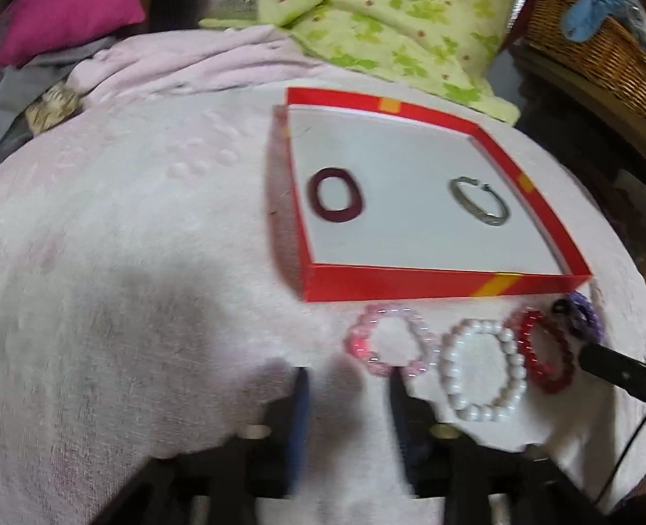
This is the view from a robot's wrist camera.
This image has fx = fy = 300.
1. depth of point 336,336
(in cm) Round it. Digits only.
15
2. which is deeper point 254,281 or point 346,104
point 346,104
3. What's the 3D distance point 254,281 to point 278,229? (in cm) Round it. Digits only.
4
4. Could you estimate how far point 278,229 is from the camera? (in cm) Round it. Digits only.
20
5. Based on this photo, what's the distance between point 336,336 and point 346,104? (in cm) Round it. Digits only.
29
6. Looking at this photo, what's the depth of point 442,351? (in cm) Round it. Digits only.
16
